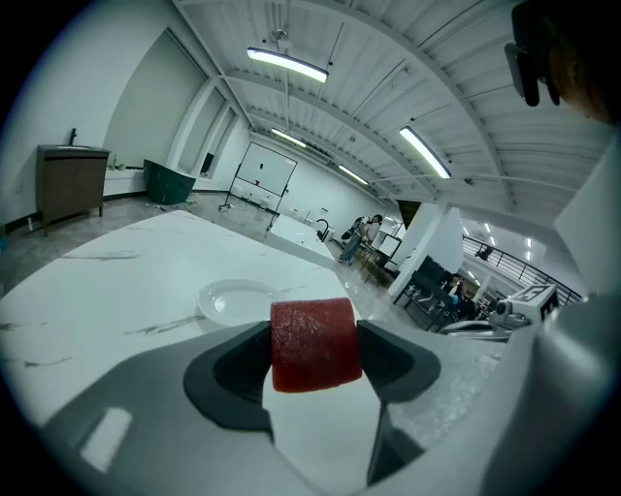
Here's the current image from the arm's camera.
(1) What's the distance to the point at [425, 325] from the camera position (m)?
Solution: 2.366 m
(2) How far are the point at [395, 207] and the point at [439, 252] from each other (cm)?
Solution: 220.3 cm
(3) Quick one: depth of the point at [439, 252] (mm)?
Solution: 3253 mm
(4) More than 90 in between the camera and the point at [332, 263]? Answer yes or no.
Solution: no
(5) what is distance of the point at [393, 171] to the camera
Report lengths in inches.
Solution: 136.3 in
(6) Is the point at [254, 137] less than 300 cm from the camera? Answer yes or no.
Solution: no
